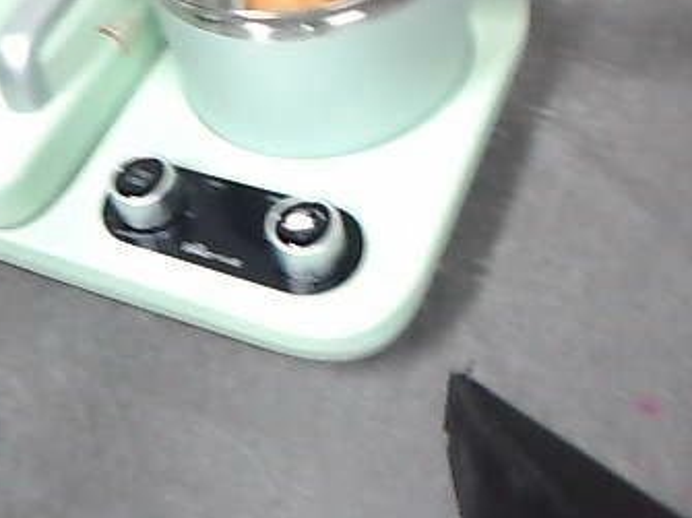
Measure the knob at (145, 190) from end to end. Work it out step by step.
Actual span ≈ 3.5 cm
Endpoints: (145, 157), (145, 230)
Apparent span = 230 − 157 = 73 px
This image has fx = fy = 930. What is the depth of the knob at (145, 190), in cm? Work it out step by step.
Depth = focal length × actual span ÷ apparent span = 930 × 3.5 ÷ 73 = 44.6 cm
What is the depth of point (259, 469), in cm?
41.9
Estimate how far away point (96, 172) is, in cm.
47.9
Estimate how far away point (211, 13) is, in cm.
40.1
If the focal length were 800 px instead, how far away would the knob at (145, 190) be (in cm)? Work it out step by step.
Depth = focal length × actual span ÷ apparent span = 800 × 3.5 ÷ 73 = 38.4 cm
